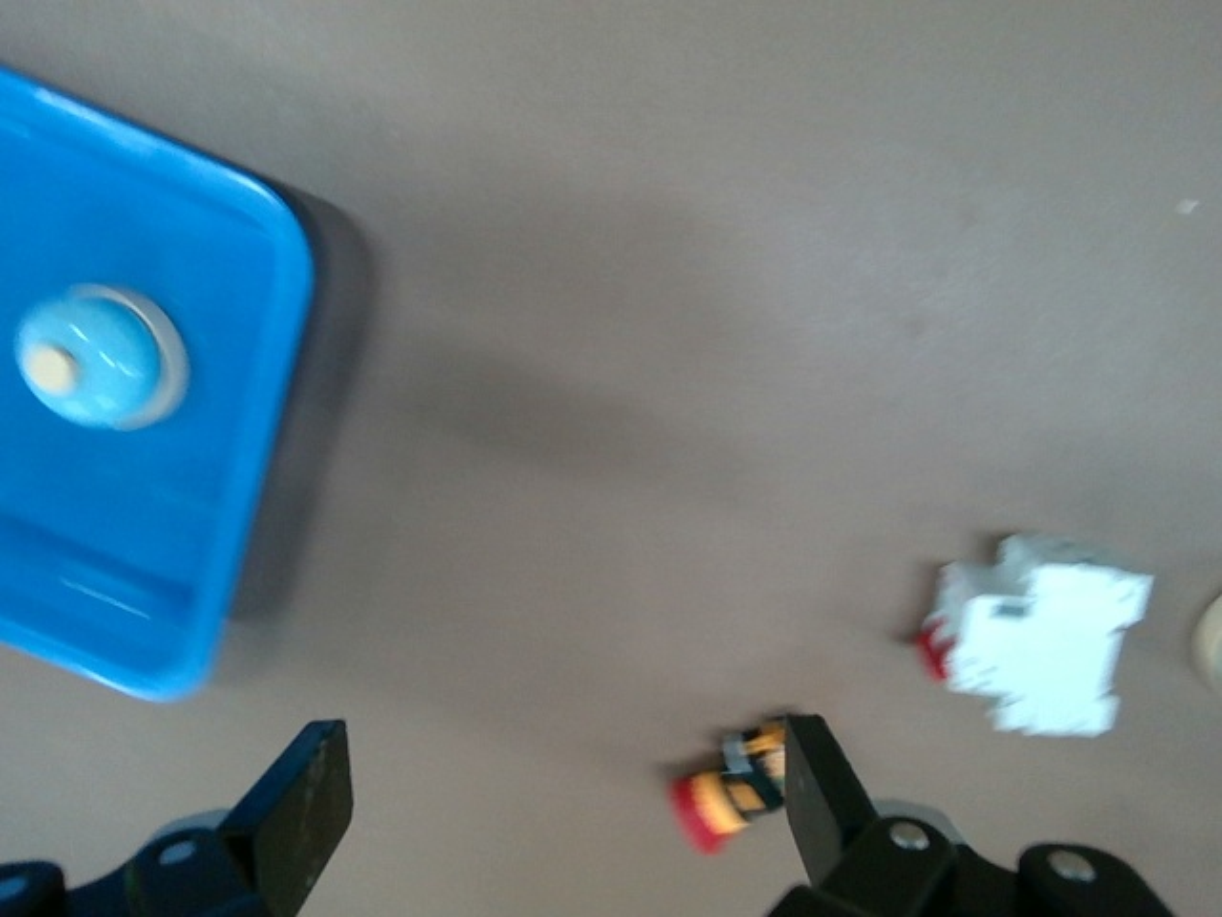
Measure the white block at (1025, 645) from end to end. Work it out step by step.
True span ≈ 8.6 cm
Edge pixels: (1001, 731), (1055, 539)
Span in pixels = √((1055 − 1001)² + (731 − 539)²) = 199 px
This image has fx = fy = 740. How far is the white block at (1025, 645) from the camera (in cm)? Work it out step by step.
Depth = focal length × true span / span in pixels = 740 × 8.6 / 199 = 32.0 cm
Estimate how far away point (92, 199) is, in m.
0.328
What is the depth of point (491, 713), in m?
0.384
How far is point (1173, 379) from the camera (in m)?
0.302
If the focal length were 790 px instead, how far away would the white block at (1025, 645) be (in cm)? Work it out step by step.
Depth = focal length × true span / span in pixels = 790 × 8.6 / 199 = 34.1 cm
